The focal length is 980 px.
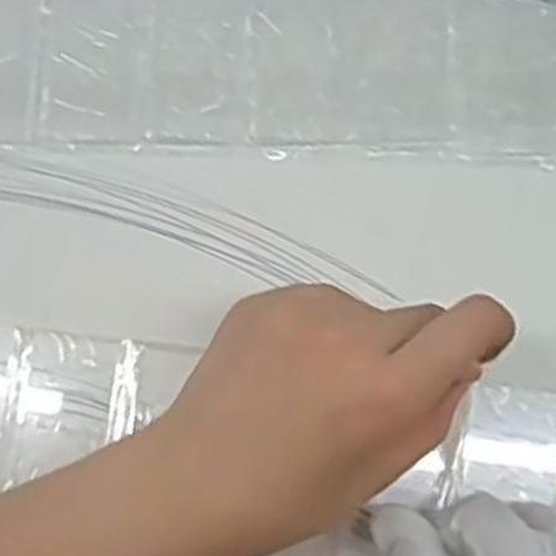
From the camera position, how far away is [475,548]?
34.6 centimetres

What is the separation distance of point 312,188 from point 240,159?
0.033 m

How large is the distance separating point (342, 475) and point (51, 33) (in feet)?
0.763

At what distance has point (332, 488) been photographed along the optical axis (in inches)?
13.37

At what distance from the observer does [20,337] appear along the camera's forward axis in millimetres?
403

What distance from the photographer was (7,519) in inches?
13.37

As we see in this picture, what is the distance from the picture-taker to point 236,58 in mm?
429

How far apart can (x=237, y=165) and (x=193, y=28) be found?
0.218ft

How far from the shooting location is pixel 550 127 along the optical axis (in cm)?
42.4

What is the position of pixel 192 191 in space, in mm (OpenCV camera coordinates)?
(-37, -37, 419)

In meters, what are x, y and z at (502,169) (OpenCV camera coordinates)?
(0.096, -0.047, 0.423)

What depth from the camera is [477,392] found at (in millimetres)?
402

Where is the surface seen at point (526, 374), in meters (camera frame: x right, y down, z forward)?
(0.100, 0.039, 0.404)

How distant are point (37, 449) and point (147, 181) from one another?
120mm

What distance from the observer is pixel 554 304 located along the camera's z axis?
0.411 meters

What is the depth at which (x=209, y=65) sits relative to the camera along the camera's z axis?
0.428 meters
